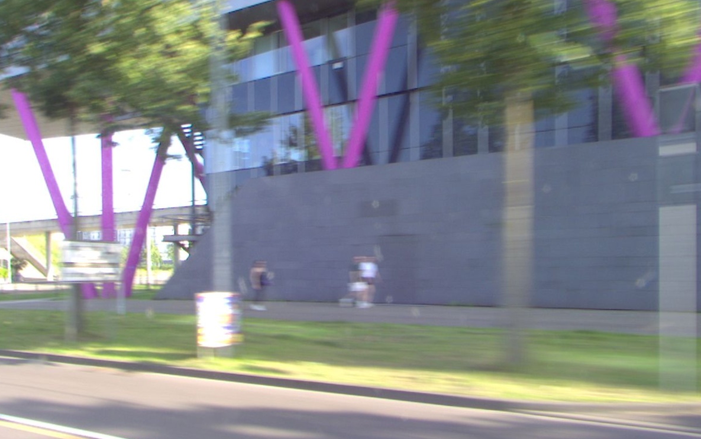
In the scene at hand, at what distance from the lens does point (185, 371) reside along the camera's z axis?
8.93 m

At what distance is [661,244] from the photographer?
56.0ft

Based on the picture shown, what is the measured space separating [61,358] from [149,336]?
2.99m

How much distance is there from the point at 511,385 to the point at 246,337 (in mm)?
7027

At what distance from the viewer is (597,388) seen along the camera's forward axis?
724cm

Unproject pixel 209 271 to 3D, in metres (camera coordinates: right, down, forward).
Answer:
(-6.20, 2.18, 25.16)

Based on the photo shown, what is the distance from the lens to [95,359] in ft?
32.8

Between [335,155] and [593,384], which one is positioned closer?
[593,384]

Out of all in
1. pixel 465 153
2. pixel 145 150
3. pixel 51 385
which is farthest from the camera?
pixel 465 153

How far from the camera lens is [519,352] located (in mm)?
8330

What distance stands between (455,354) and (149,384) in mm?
5343

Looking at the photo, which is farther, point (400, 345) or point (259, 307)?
point (259, 307)

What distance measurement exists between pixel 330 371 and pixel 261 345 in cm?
334

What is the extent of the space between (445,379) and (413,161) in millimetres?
15560

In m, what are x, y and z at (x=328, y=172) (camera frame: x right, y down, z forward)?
(-0.89, -1.73, 22.60)

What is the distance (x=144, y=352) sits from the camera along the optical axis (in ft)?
34.9

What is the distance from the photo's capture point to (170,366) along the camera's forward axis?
926 centimetres

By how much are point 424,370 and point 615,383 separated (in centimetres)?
260

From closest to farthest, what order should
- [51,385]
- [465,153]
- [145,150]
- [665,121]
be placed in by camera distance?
[665,121] → [51,385] → [145,150] → [465,153]

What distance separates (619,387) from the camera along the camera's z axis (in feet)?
24.2

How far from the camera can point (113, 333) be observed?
41.6 ft

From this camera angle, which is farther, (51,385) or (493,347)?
(493,347)

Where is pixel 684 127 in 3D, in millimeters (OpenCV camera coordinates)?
(3981, -1042, 7229)
